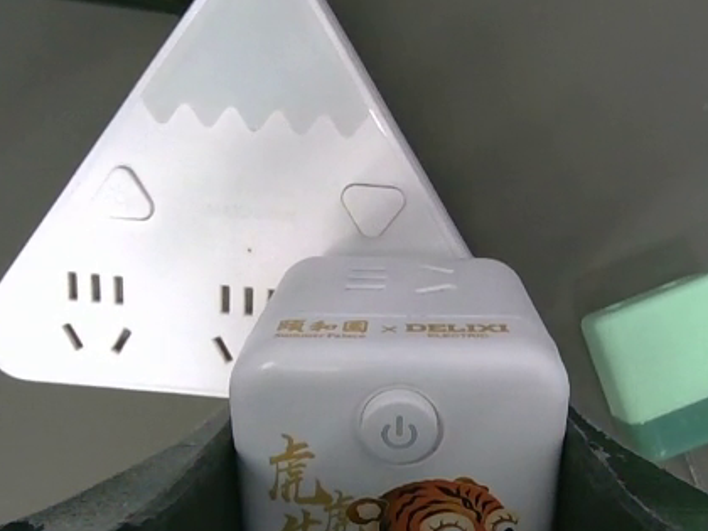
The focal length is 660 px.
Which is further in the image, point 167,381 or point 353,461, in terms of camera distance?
point 167,381

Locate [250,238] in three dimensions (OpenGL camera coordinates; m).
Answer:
(-0.026, 0.006, -0.171)

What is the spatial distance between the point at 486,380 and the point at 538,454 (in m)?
0.02

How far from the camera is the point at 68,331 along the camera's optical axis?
174 millimetres

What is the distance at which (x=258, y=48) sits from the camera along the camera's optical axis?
0.17 meters

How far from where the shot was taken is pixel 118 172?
0.17 m

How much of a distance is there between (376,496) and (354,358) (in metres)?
0.02

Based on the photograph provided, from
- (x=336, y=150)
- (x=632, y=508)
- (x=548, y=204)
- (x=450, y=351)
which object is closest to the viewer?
(x=632, y=508)

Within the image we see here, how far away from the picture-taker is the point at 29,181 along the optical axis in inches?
8.65

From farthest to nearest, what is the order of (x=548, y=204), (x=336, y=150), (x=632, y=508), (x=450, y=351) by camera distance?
(x=548, y=204), (x=336, y=150), (x=450, y=351), (x=632, y=508)

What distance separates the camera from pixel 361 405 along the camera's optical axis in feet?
0.34

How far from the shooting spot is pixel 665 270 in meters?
0.20

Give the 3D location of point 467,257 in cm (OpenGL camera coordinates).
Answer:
(3.1, 0.2, -17.6)

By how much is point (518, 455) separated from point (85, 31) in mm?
190

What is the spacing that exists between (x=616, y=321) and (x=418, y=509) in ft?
0.32

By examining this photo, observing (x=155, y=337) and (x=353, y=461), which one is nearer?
(x=353, y=461)

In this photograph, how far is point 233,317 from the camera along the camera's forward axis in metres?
0.17

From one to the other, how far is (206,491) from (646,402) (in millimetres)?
128

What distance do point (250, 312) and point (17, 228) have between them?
0.314ft

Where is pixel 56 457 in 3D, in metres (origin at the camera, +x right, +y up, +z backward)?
(-0.095, -0.062, -0.216)

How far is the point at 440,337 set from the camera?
0.351 feet

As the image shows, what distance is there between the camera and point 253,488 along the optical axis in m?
0.11

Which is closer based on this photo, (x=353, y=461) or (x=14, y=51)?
(x=353, y=461)
